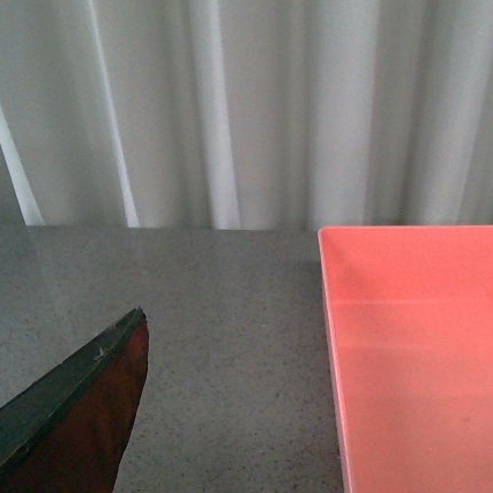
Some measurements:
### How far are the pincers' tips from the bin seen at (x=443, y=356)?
About 42.2 centimeters from the bin seen at (x=443, y=356).

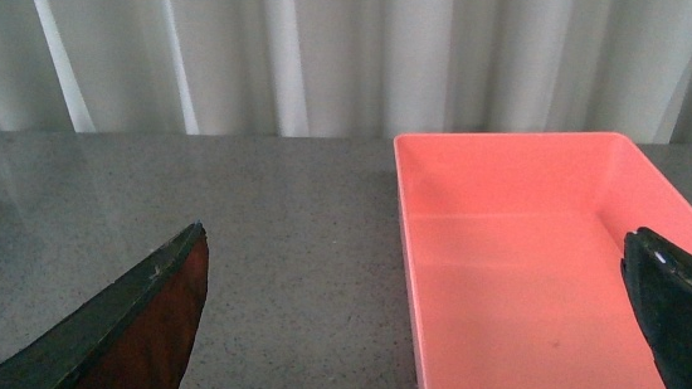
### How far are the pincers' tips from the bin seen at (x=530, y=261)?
About 43.6 centimeters from the bin seen at (x=530, y=261).

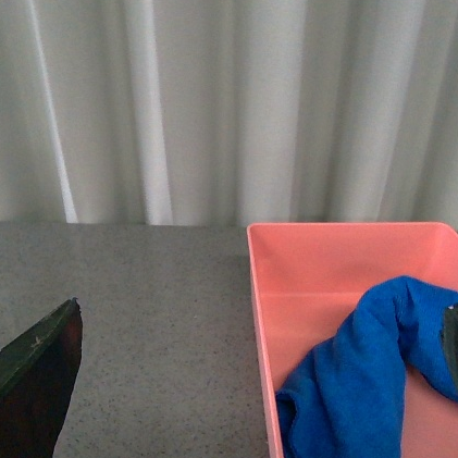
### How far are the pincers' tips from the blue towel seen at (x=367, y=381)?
About 29.8 centimeters from the blue towel seen at (x=367, y=381).

